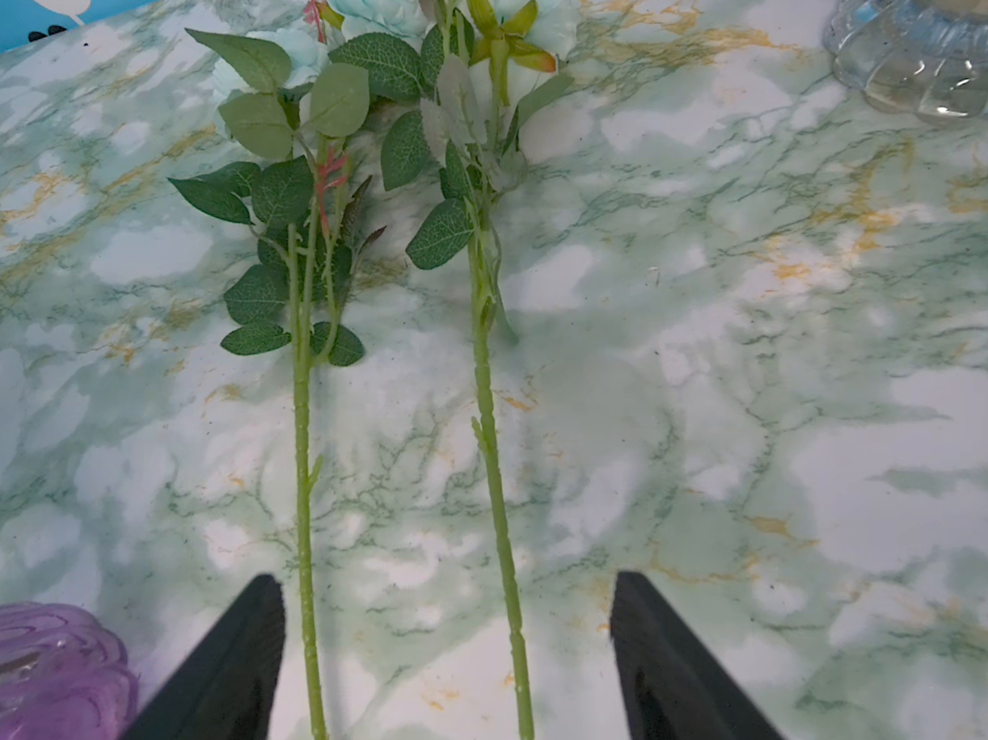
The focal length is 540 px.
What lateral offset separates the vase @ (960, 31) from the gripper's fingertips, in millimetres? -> right by 219 millimetres
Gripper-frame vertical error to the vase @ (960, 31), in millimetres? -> up by 79 millimetres
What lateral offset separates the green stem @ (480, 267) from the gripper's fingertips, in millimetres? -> right by 18 millimetres
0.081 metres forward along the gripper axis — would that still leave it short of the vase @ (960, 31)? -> yes
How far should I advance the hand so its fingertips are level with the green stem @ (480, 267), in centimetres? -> around 13.7 centimetres
